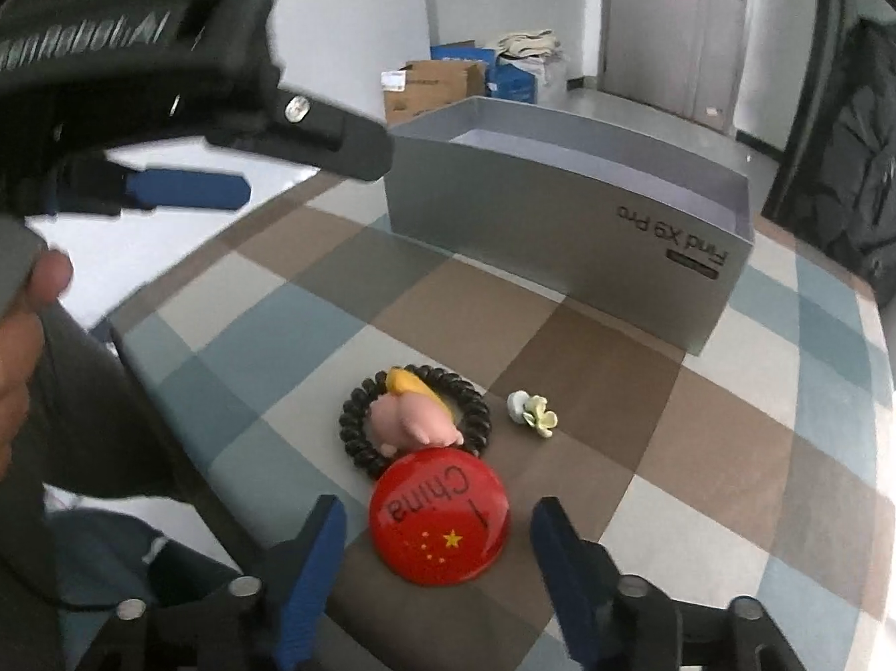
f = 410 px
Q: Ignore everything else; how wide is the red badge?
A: Edge to edge, the red badge spans 4.2 centimetres.
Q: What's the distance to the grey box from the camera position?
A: The grey box appears at a camera distance of 14.4 centimetres.
